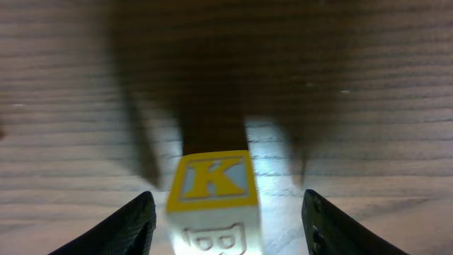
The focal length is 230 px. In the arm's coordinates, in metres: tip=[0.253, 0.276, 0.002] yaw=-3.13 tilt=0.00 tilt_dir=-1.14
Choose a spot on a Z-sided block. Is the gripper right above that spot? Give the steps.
Z-sided block: pixel (213, 209)
Spot straight below the gripper: (224, 189)
Gap right in the picture ≈ -0.003 m
Gap up in the picture ≈ 0.019 m (as if seen from straight overhead; perspective puts the point's pixel below the landing spot)
Picture right, in the arm's axes = (cos(yaw), sin(yaw)) = (cos(-3.13), sin(-3.13)) = (-1.000, -0.012)
Picture up, in the arm's axes = (-sin(yaw), cos(yaw)) = (0.012, -1.000)
Move = gap right × picture right + gap up × picture up = -0.003 × (-1.000, -0.012) + 0.019 × (0.012, -1.000) = (0.003, -0.019) m
Goal = tip + move = (0.253, 0.276) + (0.003, -0.019) = (0.256, 0.257) m
Distance to move = √(0.003² + (-0.019)²) = 0.019 m
Lined up (within 0.02 m)? 0.019 < 0.02, so yes
